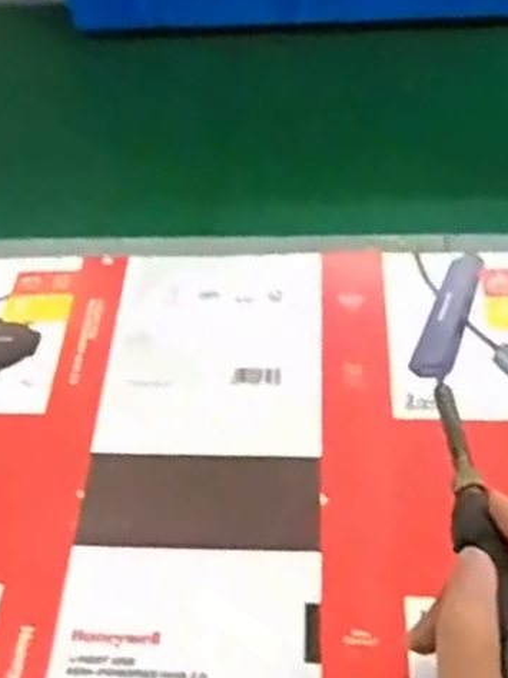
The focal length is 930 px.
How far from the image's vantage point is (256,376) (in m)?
0.511

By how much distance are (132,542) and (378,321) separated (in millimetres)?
182

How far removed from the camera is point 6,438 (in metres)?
0.498

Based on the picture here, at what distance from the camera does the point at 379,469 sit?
0.478 m

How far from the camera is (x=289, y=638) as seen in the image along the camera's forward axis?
1.399 ft

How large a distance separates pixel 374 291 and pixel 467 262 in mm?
61

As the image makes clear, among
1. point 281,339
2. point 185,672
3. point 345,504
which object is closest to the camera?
point 185,672

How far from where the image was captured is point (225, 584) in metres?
0.446

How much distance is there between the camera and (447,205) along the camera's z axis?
64.8 cm

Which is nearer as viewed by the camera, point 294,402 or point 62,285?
point 294,402

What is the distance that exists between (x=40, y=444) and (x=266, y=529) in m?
0.128

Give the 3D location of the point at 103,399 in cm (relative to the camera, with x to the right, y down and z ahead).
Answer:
(-8.2, 3.3, 50.9)

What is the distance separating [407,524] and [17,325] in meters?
0.249

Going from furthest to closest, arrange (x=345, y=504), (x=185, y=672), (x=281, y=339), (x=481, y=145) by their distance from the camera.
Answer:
(x=481, y=145) → (x=281, y=339) → (x=345, y=504) → (x=185, y=672)

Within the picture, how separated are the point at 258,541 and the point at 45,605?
0.103 metres

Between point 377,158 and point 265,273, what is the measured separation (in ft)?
0.551

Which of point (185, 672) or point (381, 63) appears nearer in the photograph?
point (185, 672)

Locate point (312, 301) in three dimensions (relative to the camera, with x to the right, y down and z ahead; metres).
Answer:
(0.034, -0.022, 0.546)

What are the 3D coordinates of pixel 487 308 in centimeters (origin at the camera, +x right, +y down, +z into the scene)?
(13.2, -1.8, 53.4)

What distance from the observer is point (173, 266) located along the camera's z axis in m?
0.571

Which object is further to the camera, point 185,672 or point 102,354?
point 102,354

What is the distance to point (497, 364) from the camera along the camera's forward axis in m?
0.510

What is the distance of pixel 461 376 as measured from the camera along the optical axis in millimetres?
505
